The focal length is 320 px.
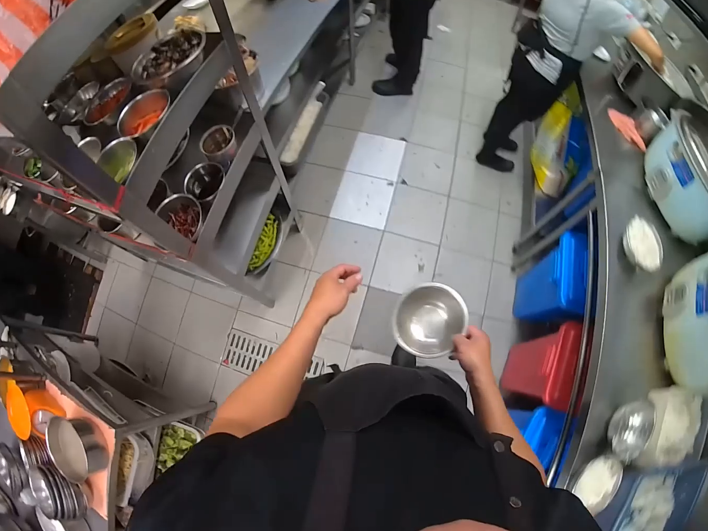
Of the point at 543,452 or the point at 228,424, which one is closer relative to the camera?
the point at 228,424

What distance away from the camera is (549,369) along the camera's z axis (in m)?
0.920

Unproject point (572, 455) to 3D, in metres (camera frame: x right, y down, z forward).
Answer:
(0.556, 0.486, 0.573)

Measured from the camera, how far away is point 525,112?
1326 mm

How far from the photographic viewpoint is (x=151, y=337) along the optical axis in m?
1.530

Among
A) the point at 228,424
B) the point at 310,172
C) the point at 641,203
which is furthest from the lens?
the point at 310,172

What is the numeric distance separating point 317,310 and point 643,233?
0.918 meters

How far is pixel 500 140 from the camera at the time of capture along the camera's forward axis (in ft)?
5.344

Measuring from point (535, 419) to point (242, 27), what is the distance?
1989mm

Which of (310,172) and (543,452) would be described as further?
(310,172)

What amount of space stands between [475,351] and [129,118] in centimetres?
81.6

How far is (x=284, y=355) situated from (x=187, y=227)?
489 millimetres

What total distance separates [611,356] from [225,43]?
3.895 ft

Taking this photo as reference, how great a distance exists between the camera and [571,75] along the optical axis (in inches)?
37.35

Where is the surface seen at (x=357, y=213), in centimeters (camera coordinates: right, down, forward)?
(2.1, -27.5, 168.5)

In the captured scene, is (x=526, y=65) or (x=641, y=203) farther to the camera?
(x=526, y=65)

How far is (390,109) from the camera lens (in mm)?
1859

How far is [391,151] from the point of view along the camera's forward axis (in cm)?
175.6

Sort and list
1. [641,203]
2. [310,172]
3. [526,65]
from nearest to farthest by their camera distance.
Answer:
[641,203] < [526,65] < [310,172]

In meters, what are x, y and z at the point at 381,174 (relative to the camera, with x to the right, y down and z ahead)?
(0.149, -0.494, 1.711)

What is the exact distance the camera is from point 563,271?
1.008m

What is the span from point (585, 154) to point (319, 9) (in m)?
1.424

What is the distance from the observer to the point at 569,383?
86.0cm
